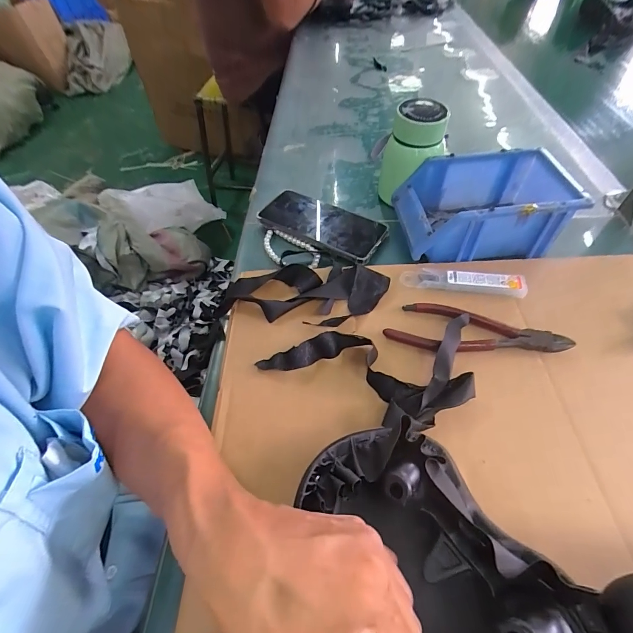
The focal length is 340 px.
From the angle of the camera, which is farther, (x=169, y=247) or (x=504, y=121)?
(x=169, y=247)

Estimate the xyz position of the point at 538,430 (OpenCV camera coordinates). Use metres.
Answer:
(0.184, 0.095, 0.282)

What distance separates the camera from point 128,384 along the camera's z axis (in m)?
0.227

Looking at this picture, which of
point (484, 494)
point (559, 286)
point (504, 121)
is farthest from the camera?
point (504, 121)

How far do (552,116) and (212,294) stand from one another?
1.121 m

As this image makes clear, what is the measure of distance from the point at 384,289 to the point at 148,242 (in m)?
1.167

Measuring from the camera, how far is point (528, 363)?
0.311 metres

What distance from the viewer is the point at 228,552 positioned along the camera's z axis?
0.474ft

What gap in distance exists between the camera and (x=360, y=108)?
0.743m

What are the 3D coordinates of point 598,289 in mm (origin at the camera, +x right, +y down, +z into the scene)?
(303, -29, 366)

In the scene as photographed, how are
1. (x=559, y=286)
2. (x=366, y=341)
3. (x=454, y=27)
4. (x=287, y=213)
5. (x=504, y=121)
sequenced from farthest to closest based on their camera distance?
(x=454, y=27) > (x=504, y=121) > (x=287, y=213) > (x=559, y=286) > (x=366, y=341)

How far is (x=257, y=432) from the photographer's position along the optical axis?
28.7cm

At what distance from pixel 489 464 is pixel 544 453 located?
0.159 ft

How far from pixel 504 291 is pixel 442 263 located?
0.235 ft

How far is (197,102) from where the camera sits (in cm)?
144.7

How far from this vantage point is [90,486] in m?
0.204

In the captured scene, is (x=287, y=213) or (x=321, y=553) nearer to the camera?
(x=321, y=553)

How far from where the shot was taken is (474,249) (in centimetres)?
38.9

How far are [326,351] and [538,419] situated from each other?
0.189 m

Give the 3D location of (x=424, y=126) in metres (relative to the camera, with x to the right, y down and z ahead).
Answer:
(0.128, -0.225, 0.403)

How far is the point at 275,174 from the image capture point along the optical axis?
548 millimetres

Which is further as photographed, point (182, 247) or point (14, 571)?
point (182, 247)

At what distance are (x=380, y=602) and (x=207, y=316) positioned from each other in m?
1.142
